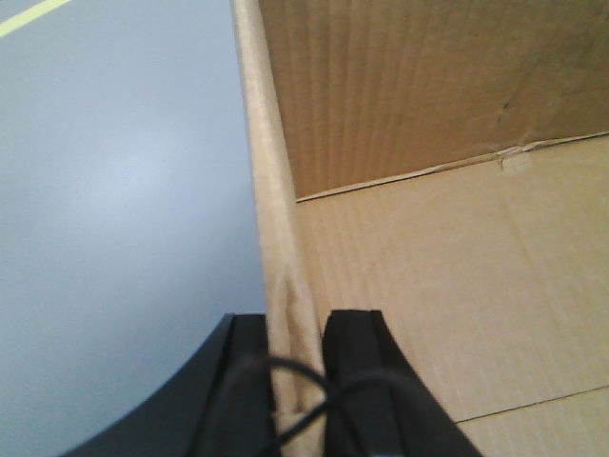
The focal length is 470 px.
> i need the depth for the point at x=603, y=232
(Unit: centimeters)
30.8 centimeters.
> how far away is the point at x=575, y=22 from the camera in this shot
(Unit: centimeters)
About 23.2 centimeters from the camera.
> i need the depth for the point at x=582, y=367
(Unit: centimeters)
27.2 centimeters, roughly.
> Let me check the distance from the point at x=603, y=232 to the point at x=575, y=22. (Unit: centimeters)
Straight line: 14.6 centimeters.
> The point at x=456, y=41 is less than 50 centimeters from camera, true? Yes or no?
yes
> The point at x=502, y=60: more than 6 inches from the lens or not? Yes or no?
yes
